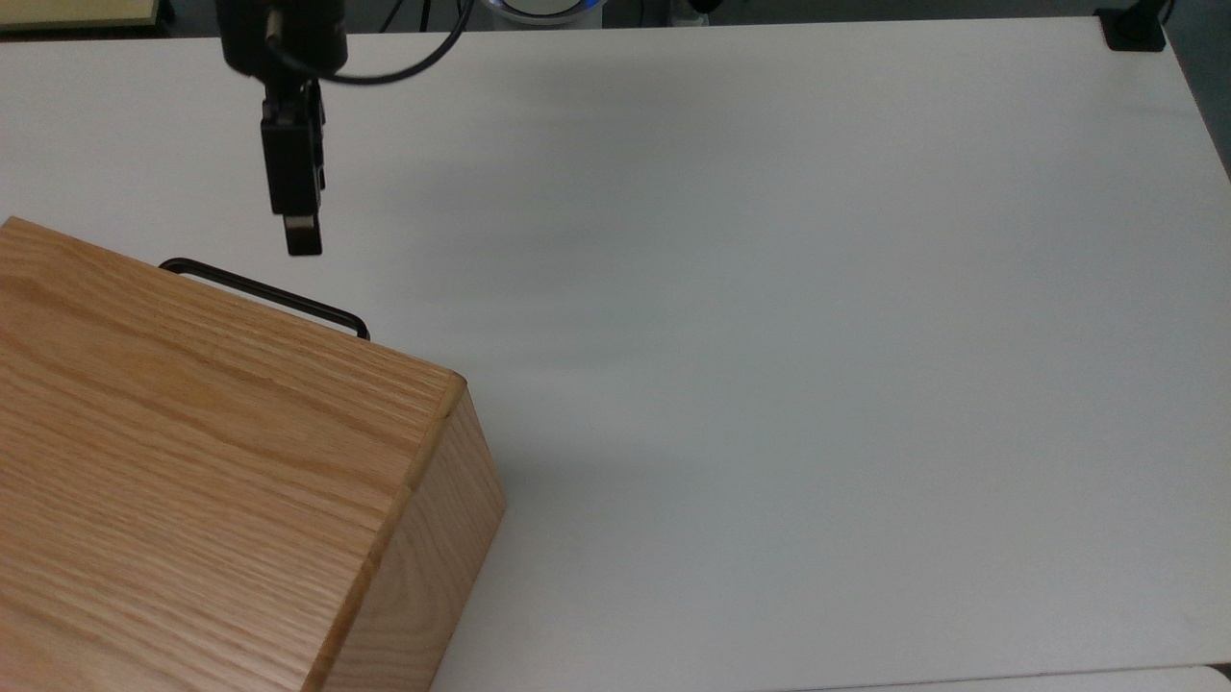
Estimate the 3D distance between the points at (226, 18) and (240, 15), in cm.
1.3
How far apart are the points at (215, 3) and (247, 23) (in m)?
0.03
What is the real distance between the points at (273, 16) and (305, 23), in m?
0.02
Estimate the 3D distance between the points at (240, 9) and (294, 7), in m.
0.03
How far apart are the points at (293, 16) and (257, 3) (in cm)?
2.1
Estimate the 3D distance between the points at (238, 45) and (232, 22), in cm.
1.3
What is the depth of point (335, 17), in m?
0.52
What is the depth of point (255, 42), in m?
0.50
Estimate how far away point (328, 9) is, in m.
0.51
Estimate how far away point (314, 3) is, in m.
0.50
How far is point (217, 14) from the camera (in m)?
0.51
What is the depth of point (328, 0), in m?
0.51
